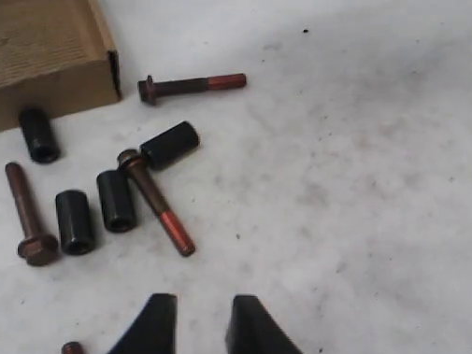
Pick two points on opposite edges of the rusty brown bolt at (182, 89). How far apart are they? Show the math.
Actual size ~ 6.9 cm
Opposite edges: (139, 90), (239, 88)
Size in the image = sqrt((239 - 139)**2 + (90 - 88)**2) = 100 px
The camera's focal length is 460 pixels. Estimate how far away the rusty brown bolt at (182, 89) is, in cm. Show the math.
Distance from the camera = focal length * actual size / size in the image = 460 * 6.9 / 100 = 31.7 cm
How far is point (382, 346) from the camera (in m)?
0.219
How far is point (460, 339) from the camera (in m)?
0.220
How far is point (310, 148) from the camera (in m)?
0.289
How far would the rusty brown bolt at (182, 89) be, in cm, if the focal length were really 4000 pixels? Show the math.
Distance from the camera = focal length * actual size / size in the image = 4000 * 6.9 / 100 = 276.0 cm
